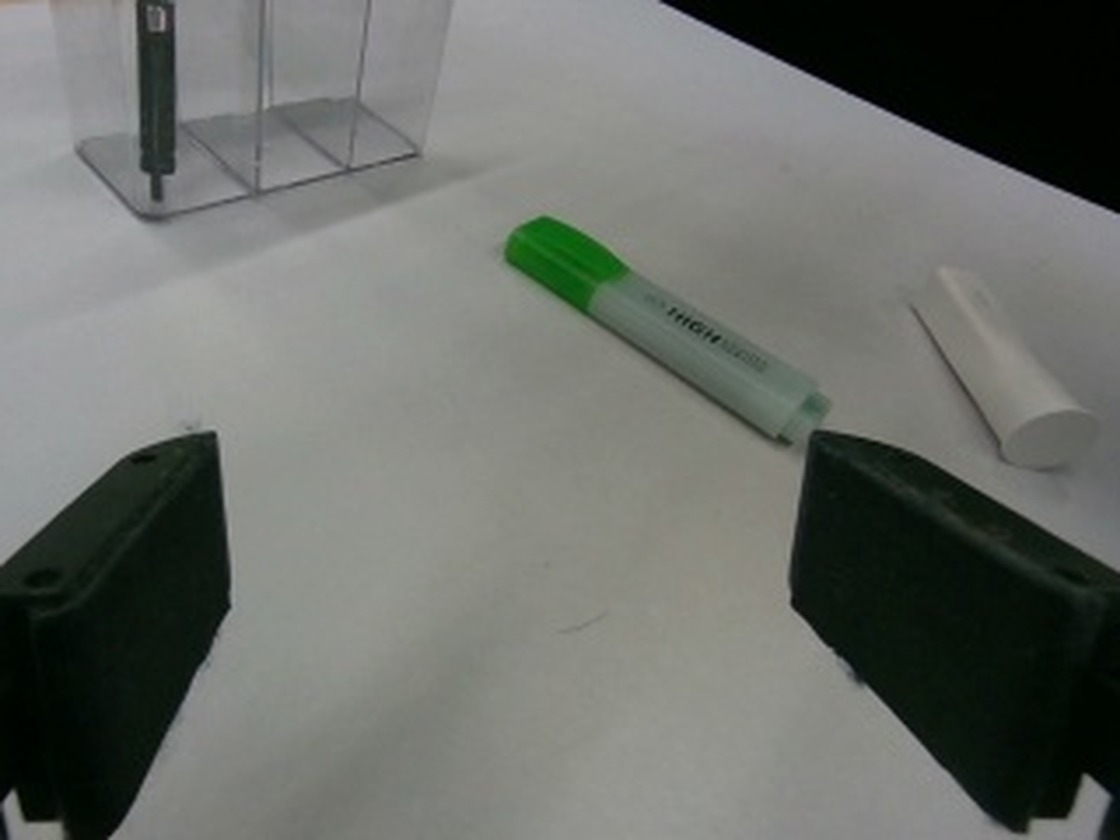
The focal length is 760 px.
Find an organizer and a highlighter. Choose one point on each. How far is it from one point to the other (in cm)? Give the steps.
Organizer: pixel (243, 96), depth: about 24.6 cm
Highlighter: pixel (747, 379), depth: about 23.9 cm
Gap across the image: about 18.5 cm
Depth gap = 24.6 - 23.9 = 0.7 cm
Distance = sqrt(gap across the image^2 + depth gap^2) = sqrt(18.5^2 + 0.7^2) = 18.5 cm
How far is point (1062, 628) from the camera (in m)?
0.062
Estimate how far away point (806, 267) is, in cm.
32.5
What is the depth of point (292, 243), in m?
0.264
